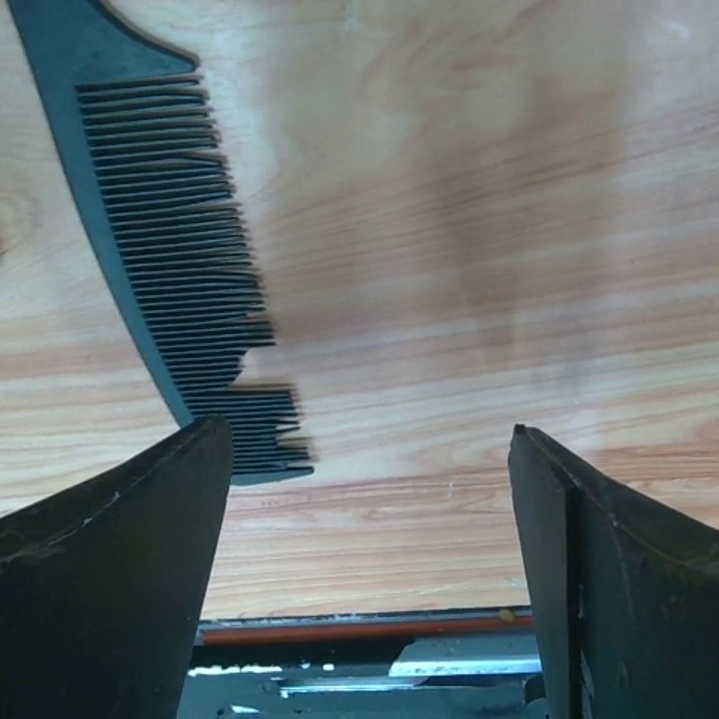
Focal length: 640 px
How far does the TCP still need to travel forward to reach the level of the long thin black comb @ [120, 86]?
0.037 meters or so.

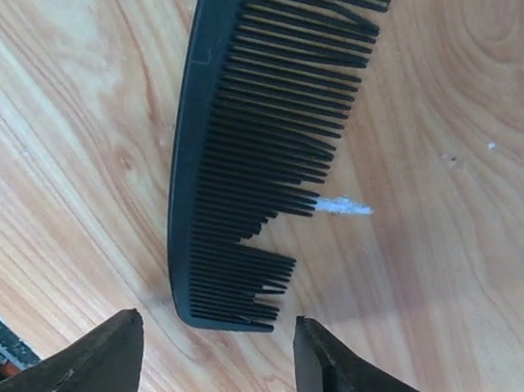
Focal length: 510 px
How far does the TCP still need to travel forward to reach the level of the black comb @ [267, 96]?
0.015 meters or so.

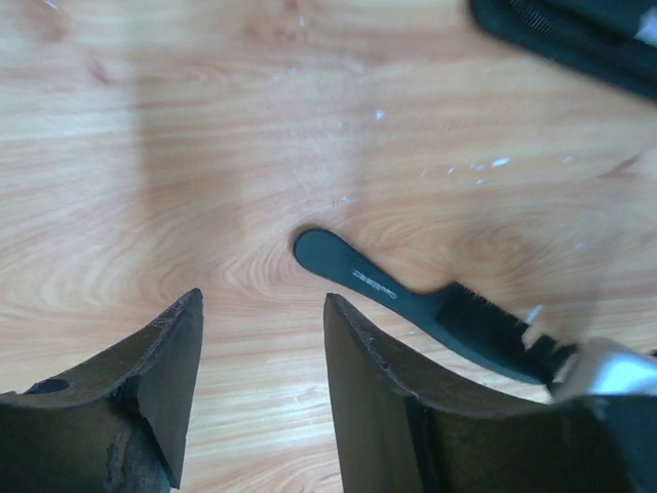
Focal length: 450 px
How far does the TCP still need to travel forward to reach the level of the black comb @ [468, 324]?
0.045 meters or so.

